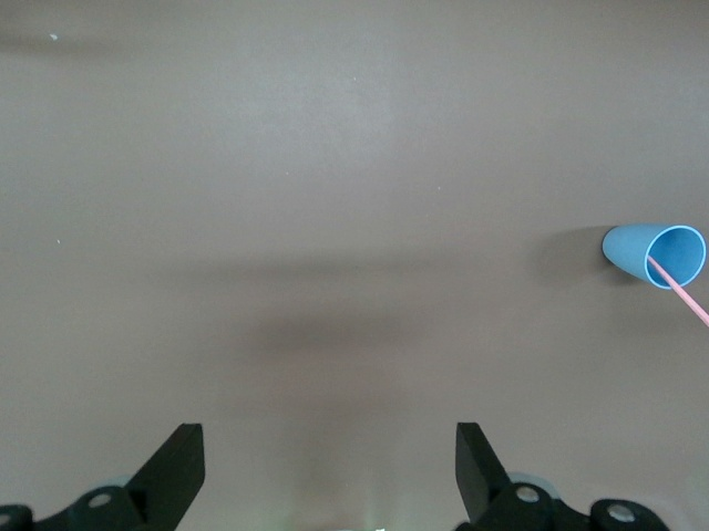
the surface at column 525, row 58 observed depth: 21.4 in
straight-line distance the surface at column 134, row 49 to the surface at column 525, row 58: 19.1 in
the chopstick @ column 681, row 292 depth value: 20.5 in
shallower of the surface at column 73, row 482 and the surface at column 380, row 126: the surface at column 380, row 126
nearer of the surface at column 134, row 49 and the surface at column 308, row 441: the surface at column 134, row 49
